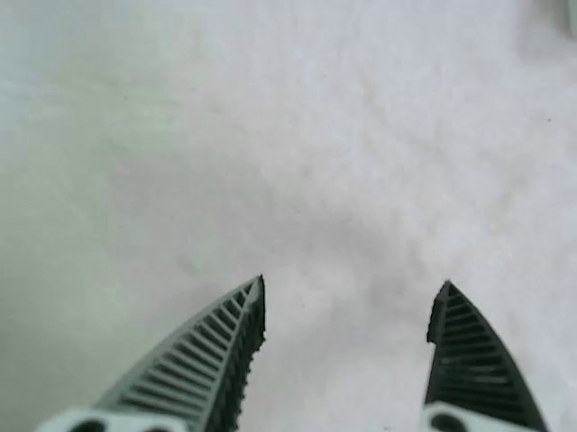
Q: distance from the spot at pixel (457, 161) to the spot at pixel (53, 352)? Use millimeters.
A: 152
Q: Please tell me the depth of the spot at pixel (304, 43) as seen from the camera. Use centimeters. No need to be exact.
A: 13
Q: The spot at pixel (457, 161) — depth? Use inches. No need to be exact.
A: 5
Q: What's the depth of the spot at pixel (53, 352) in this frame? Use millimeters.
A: 146
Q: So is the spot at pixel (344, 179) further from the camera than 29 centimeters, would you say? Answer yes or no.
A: no
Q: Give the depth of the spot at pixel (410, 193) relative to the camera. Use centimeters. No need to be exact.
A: 13
